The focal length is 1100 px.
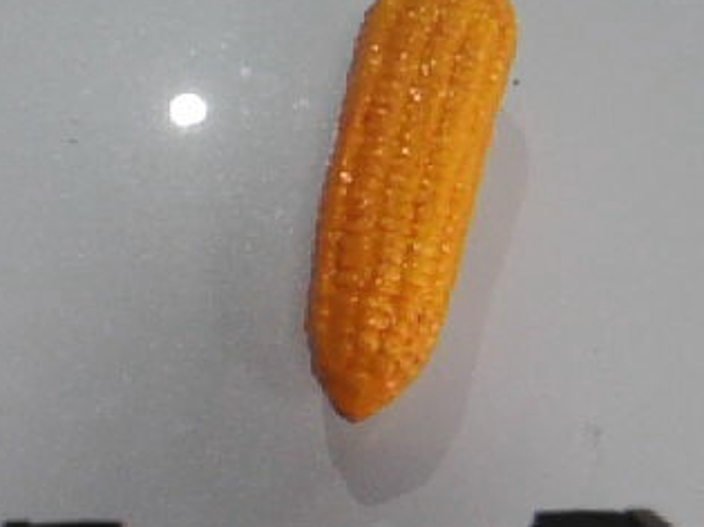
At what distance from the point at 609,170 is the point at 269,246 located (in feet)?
0.35

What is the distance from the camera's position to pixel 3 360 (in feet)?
1.03

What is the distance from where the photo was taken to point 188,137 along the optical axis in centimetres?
34.6

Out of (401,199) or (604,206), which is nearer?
(401,199)

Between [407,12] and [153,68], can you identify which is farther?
[153,68]

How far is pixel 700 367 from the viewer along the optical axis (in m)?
0.32

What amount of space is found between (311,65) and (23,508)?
0.16 meters

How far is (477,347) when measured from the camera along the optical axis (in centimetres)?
31.9

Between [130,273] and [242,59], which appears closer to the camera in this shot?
[130,273]

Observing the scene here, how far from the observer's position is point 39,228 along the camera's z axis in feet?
1.09

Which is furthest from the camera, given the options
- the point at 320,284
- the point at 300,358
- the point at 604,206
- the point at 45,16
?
the point at 45,16

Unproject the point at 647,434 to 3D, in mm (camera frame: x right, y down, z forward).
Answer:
(82, 48, 310)

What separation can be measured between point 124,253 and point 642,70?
6.85 inches

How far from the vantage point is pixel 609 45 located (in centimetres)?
36.3

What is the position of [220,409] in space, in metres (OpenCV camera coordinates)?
(-0.037, 0.042, 0.310)

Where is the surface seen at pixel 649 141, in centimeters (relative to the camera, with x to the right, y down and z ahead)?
(9.2, -3.8, 34.9)

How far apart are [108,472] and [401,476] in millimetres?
81

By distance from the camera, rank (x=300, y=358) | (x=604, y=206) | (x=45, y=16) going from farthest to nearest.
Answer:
(x=45, y=16) → (x=604, y=206) → (x=300, y=358)

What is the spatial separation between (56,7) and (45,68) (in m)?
0.02

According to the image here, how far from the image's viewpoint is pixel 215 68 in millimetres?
357

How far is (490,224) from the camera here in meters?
0.34

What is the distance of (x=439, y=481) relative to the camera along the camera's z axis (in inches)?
11.92

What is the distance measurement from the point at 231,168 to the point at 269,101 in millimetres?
27
